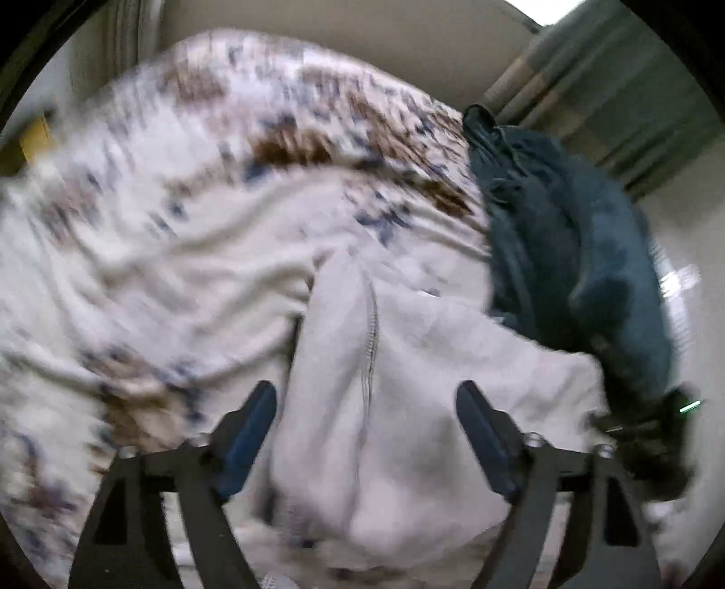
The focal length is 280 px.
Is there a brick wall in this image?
no
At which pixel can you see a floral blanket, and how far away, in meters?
(x=181, y=254), 0.264m
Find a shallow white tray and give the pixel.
I don't see the shallow white tray anywhere in the frame.
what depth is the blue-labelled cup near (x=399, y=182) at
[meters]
I don't see any blue-labelled cup in this image.
